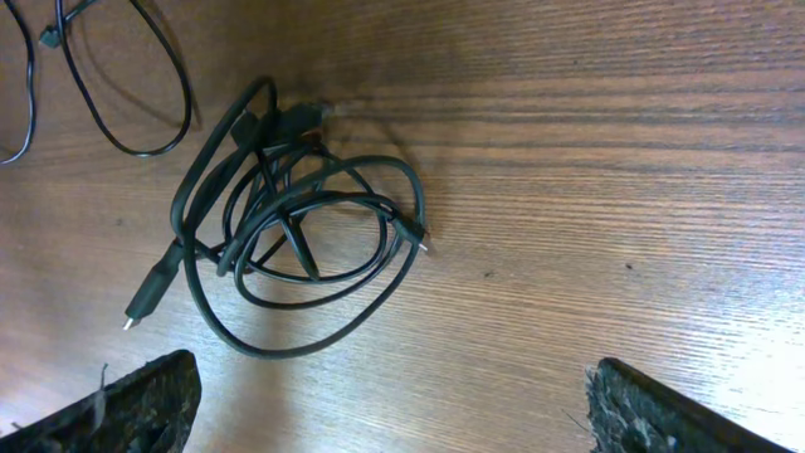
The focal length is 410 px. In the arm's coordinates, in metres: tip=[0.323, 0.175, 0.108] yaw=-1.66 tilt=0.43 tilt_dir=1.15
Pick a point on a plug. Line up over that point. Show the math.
Plug: at (164, 272)
Spot straight below the gripper: (496, 234)
Offset right in the image ≈ -0.113 m
Offset up in the image ≈ -0.004 m
Image right, in the arm's axes = (cos(yaw), sin(yaw)) = (cos(-1.66), sin(-1.66)) = (-0.089, -0.996)
Image up, in the arm's axes = (-sin(yaw), cos(yaw)) = (0.996, -0.089)
Move = offset right × image right + offset up × image up = -0.113 × (-0.089, -0.996) + (-0.004) × (0.996, -0.089) = (0.006, 0.113) m
Goal = tip + move = (0.323, 0.175) + (0.006, 0.113) = (0.329, 0.288) m
Length of the move = √(0.006² + 0.113²) = 0.113 m
Lined up to begin with (within 0.02 m)? 0.113 ≥ 0.02, so no
